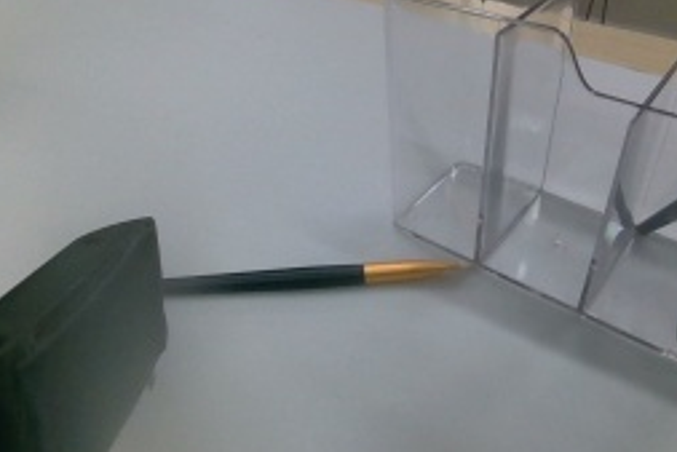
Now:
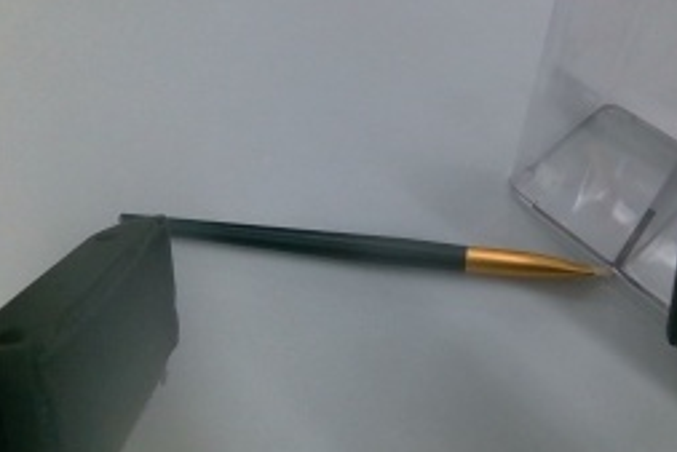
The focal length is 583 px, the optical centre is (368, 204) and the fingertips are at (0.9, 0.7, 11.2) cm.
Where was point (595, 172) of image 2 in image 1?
[458, 207]
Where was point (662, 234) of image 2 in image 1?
[507, 237]
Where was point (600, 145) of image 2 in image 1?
[458, 189]
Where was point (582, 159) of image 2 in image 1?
[446, 199]
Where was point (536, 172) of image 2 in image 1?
[411, 213]
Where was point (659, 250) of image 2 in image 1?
[505, 246]
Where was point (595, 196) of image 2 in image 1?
[459, 222]
